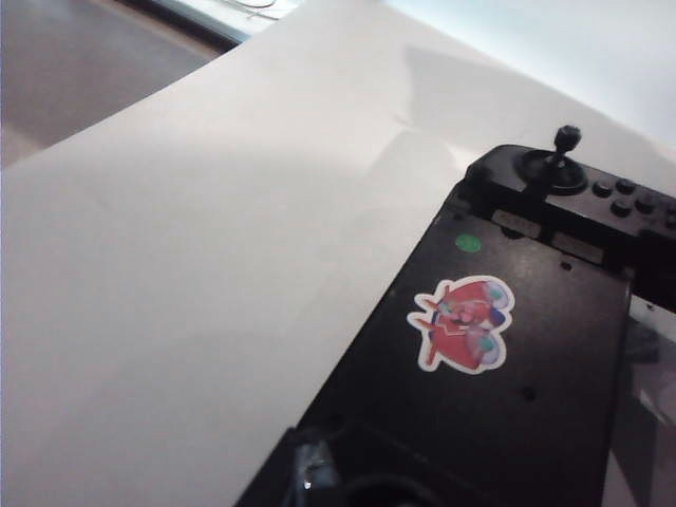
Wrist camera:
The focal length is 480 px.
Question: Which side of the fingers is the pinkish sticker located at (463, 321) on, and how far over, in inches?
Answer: It's 2 inches to the right.

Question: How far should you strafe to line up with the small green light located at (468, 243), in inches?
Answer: Roughly 2 inches to the right for the small green light located at (468, 243).

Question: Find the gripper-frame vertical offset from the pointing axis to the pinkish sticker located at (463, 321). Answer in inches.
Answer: The TCP, moving up or down in the end effector's frame to center on the pinkish sticker located at (463, 321), needs to go 1 inch down.

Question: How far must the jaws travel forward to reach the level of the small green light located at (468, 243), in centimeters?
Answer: 11 centimeters along the approach axis.

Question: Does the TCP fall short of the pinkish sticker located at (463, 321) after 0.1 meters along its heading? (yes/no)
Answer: No

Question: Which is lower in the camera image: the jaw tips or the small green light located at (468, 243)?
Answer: In the camera image, the jaw tips appear lower than the small green light located at (468, 243).

